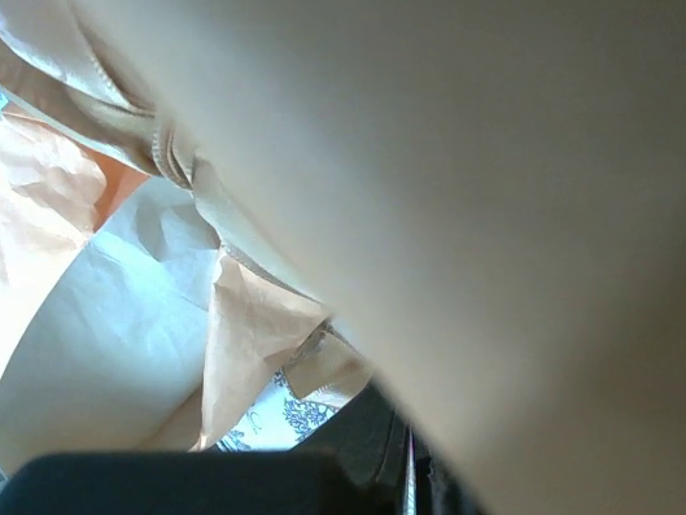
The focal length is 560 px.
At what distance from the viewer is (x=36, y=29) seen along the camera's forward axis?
0.127 meters

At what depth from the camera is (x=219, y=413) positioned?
154mm

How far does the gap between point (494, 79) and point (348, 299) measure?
0.192 ft

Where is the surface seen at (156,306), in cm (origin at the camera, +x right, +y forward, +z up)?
(-4.8, 15.2, -1.3)

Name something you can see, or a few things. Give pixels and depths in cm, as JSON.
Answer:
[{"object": "blurred ribbon", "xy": [639, 292], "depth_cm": 8.9}]

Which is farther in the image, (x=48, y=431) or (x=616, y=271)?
(x=48, y=431)

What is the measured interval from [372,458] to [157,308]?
0.096 m

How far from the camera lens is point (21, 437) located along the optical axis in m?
0.163

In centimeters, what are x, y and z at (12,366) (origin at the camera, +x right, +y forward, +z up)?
(-8.7, 16.0, -2.9)

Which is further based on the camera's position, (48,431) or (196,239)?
(48,431)

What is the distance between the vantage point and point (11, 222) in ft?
0.489

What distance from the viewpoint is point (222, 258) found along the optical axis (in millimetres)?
140

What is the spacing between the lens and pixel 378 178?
0.366 feet

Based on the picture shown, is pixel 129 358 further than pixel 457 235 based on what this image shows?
Yes

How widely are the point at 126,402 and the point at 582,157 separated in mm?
137

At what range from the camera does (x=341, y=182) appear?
0.116 meters

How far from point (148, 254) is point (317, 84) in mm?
64

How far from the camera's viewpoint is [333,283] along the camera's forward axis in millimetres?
129
